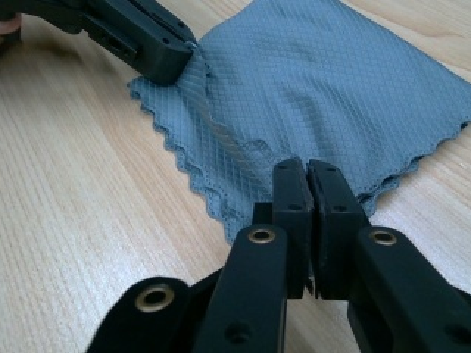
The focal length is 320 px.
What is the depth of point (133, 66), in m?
0.147
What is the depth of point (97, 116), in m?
0.153
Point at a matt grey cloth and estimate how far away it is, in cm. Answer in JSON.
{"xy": [305, 84], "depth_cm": 13.7}
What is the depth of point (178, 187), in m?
0.128
